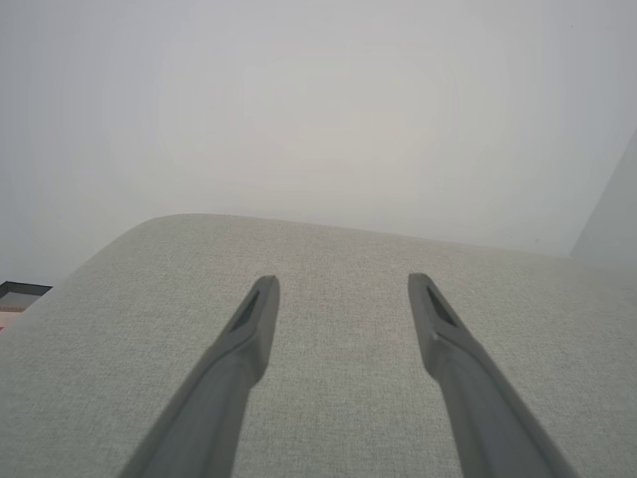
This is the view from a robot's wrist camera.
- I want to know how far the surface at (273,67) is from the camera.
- Estimated at 0.625 metres.
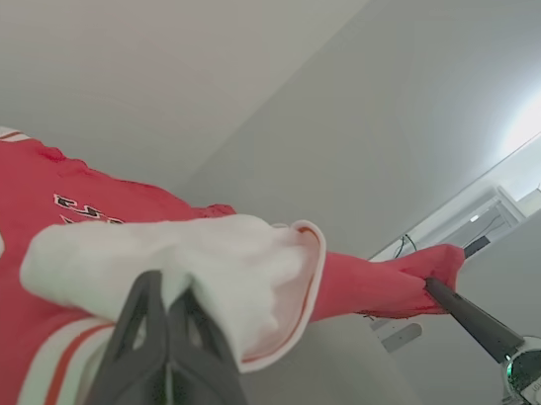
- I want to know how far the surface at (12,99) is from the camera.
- Estimated at 0.477 metres.
